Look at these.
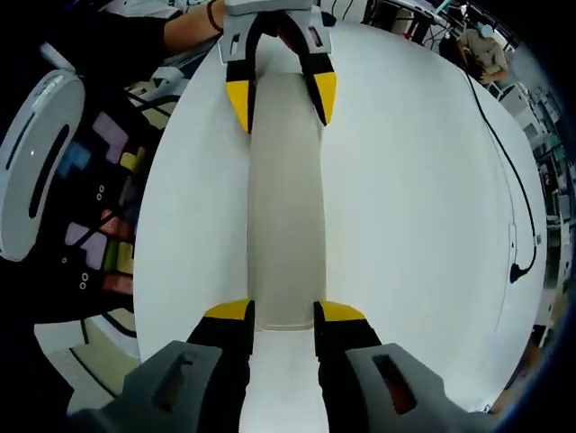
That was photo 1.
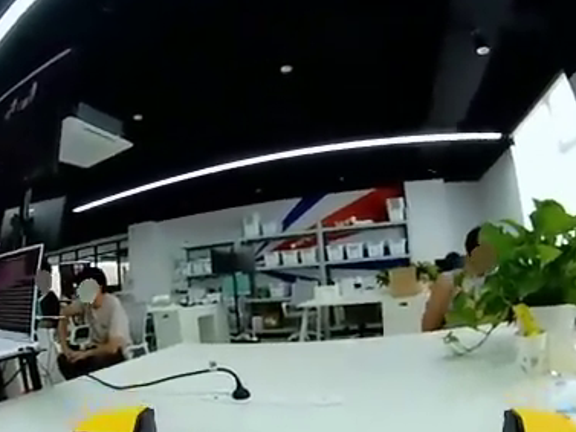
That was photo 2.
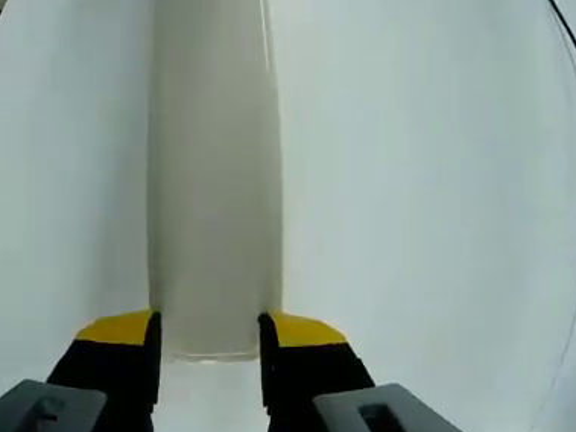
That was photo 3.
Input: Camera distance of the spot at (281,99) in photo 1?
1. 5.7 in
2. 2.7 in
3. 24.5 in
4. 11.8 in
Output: 1
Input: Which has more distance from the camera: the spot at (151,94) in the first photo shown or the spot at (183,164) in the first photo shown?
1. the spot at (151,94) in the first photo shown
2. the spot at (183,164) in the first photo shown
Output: 1
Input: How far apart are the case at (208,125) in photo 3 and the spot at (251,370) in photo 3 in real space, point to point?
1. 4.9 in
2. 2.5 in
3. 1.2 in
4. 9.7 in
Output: 1
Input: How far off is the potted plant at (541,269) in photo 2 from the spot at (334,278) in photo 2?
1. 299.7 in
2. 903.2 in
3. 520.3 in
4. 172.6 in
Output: 4
